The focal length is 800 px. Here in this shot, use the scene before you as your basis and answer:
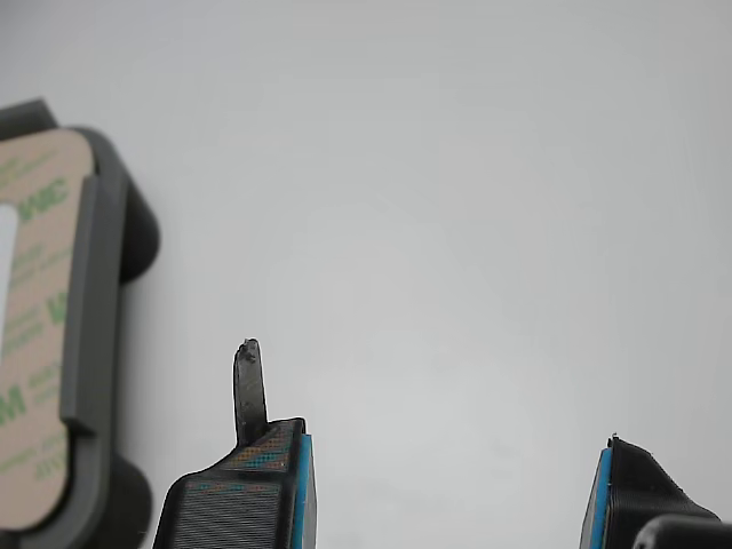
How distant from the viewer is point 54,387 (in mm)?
245

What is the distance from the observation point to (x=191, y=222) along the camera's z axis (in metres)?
0.332

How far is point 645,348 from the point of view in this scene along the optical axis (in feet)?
0.957

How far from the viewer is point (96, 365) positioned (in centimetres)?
25.1

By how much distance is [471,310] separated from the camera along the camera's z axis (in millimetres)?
305

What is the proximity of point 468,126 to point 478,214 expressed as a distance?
46mm

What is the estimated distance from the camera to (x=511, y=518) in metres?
0.268

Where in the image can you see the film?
(34,344)

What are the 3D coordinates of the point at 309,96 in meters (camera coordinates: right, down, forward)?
(-0.032, -0.091, 0.355)

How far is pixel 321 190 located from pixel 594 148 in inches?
4.76

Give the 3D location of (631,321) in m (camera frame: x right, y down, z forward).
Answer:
(0.099, 0.012, 0.297)

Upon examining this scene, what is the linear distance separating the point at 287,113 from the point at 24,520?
21.6 cm

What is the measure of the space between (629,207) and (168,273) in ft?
0.646

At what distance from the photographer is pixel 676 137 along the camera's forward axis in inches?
13.06

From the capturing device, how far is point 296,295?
1.025 feet
